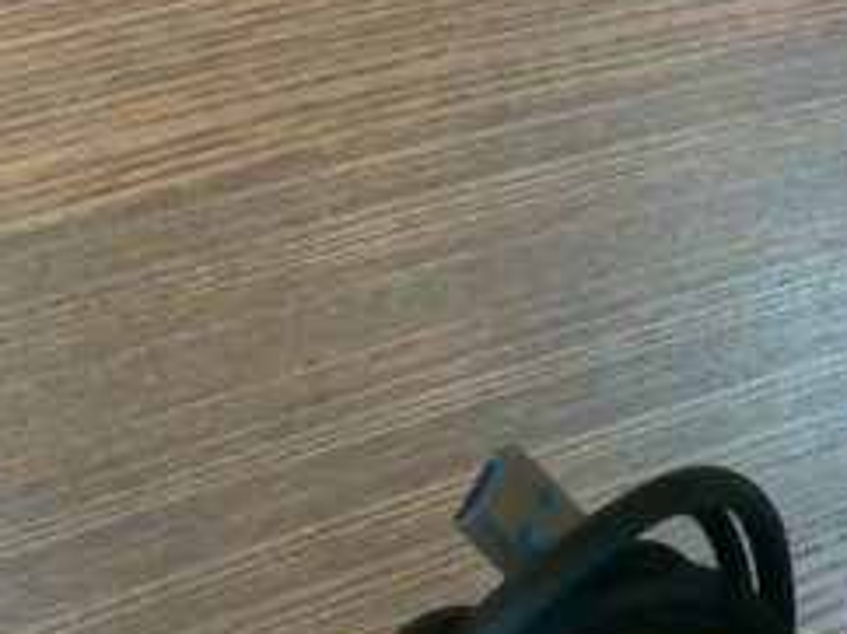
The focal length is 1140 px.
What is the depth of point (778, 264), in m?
0.284
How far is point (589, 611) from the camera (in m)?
0.114
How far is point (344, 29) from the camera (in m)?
0.259
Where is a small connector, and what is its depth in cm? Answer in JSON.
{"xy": [519, 516], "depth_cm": 11.9}
